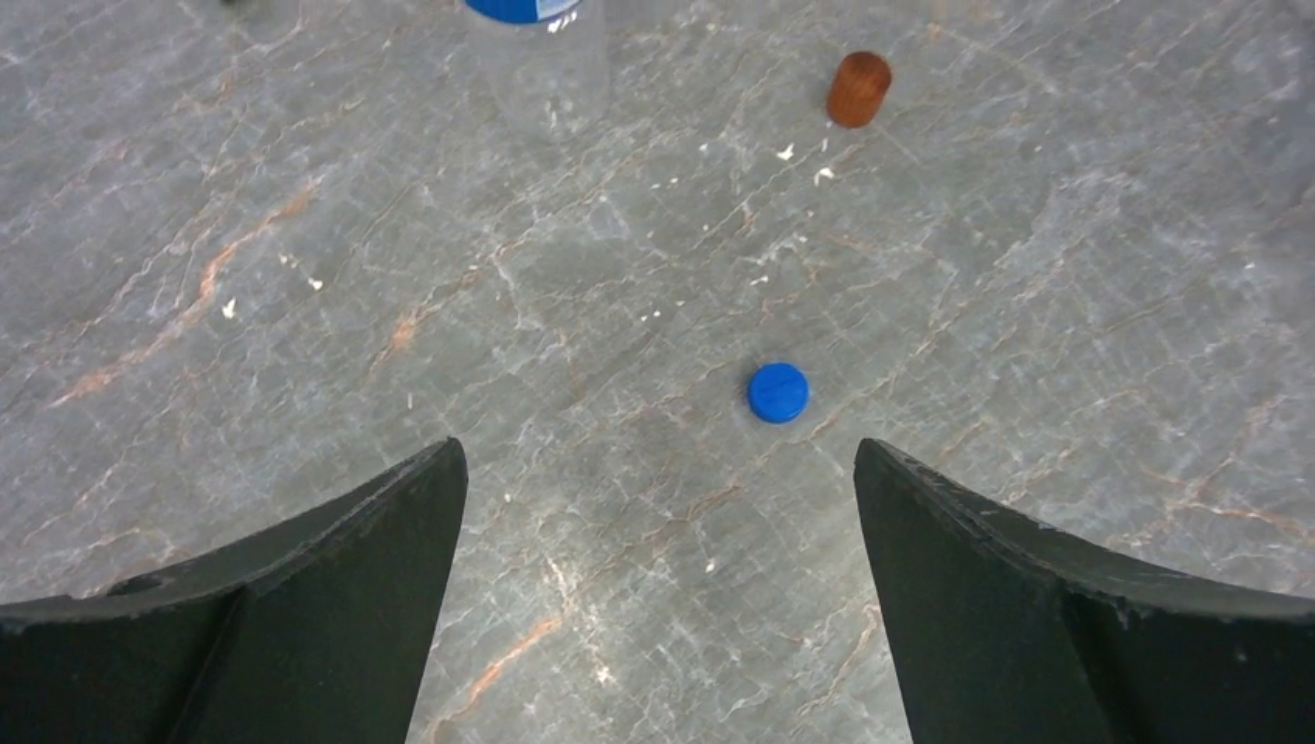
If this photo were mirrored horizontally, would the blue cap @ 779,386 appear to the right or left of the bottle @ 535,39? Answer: left
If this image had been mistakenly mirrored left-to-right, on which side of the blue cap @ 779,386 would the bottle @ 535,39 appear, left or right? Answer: right
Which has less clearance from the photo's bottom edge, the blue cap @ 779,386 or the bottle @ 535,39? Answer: the blue cap
